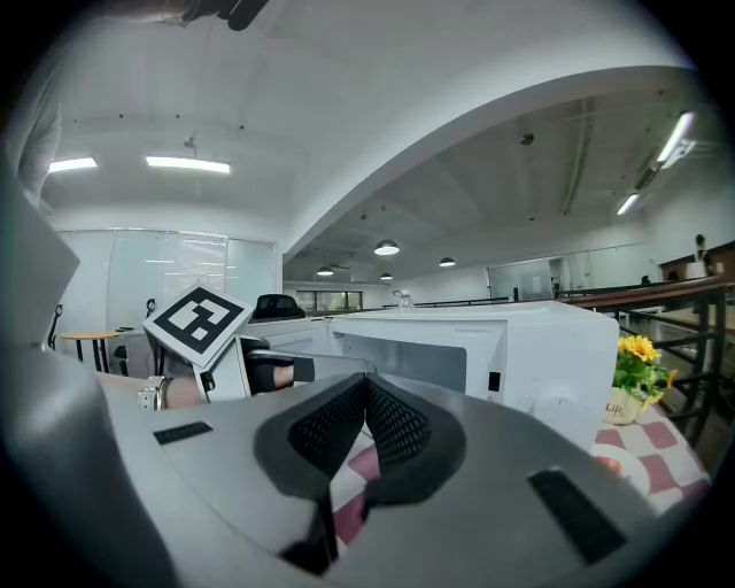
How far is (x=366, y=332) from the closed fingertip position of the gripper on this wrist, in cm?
18.9

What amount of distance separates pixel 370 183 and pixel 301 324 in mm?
1575

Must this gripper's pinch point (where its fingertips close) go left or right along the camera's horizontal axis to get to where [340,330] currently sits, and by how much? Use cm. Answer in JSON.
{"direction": "left", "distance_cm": 5.1}

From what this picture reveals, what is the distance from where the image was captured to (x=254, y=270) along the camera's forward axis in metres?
2.88

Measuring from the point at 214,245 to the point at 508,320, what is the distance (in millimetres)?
3737

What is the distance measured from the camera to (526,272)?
14.329ft

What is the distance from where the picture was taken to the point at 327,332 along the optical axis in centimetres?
37.6

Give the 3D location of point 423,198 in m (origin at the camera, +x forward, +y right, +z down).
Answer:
(3.652, 1.278, -2.207)

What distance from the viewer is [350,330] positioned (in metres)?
0.33

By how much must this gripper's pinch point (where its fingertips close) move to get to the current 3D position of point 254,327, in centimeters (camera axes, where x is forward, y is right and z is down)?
(14.2, -17.8, 0.4)

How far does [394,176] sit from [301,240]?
6.339 feet

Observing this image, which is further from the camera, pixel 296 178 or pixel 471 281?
pixel 471 281

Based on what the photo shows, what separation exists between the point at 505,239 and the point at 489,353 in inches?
246.05

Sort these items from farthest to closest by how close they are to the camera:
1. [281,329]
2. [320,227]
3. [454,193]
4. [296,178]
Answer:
[454,193], [296,178], [320,227], [281,329]

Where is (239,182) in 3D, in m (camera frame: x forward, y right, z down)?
(2.538, -2.484, -2.131)

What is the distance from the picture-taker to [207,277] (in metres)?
2.30

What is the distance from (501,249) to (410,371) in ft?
19.61

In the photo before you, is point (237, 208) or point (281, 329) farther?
point (237, 208)

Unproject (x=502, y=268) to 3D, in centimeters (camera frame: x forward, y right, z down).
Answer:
(494.5, 450.3, -81.9)

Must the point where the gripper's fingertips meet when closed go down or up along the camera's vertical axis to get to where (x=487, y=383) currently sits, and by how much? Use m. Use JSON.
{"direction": "down", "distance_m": 0.046}

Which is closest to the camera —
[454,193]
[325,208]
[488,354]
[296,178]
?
[488,354]

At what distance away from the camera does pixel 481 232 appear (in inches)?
195.62

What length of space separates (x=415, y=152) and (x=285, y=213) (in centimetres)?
313.9

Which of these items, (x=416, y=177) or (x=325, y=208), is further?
(x=416, y=177)

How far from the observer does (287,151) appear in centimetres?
223.1

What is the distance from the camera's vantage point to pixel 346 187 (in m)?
1.66

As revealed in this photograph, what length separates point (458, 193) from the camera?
3427 millimetres
